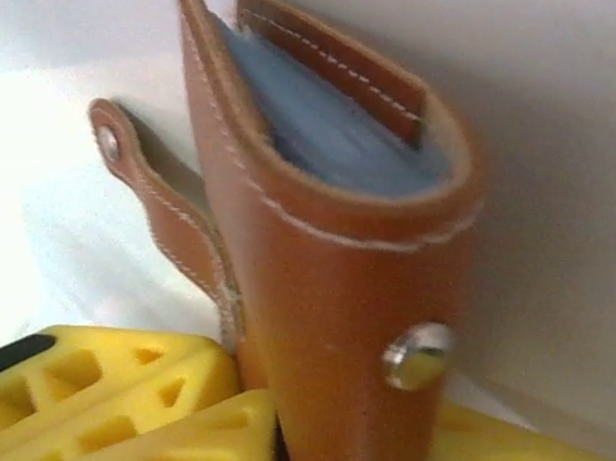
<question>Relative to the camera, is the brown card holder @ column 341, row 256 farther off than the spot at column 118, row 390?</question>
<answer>No</answer>
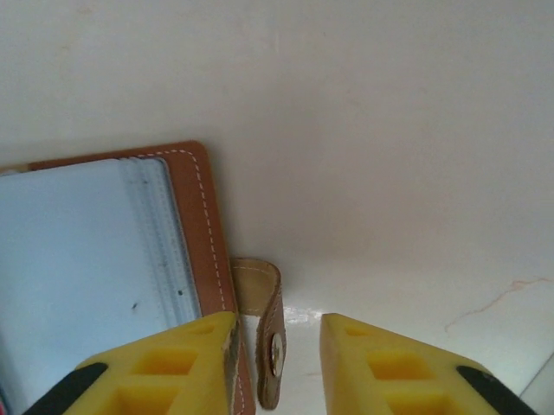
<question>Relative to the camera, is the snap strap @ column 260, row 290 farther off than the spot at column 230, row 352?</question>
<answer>Yes</answer>
